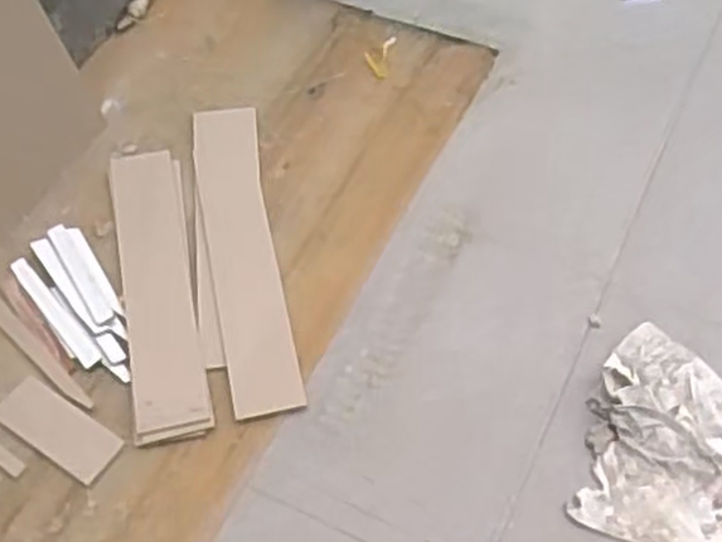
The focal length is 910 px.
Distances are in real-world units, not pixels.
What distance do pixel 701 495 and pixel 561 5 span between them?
104.1 centimetres

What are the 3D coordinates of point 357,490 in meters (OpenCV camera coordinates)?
(-0.005, 0.312, 1.291)

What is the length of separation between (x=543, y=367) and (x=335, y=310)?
1.098ft

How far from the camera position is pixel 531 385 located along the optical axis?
1.365 meters

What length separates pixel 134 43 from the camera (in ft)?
5.941

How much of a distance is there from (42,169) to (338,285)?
564 millimetres

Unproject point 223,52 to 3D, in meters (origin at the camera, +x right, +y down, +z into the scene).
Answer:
(-0.272, -0.434, 1.806)

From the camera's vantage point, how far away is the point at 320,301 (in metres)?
1.455

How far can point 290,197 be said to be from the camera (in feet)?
5.182

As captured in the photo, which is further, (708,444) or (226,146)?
(226,146)

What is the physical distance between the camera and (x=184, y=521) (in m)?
1.268

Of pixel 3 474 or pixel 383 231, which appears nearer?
pixel 3 474

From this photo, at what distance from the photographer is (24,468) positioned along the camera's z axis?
1.311 meters

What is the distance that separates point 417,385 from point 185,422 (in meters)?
0.349

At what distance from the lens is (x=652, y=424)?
128.4 cm

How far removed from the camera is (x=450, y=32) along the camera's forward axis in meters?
1.800

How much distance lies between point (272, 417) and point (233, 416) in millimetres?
58

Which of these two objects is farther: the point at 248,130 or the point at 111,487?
the point at 248,130

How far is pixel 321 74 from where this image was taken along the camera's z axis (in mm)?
1757

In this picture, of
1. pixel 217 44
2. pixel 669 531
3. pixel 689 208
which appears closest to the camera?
pixel 669 531

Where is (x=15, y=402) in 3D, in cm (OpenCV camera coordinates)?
(-52.0, 19.8, 137.3)

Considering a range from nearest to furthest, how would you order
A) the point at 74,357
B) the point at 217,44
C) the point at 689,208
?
the point at 74,357
the point at 689,208
the point at 217,44

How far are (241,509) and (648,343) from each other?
2.106ft
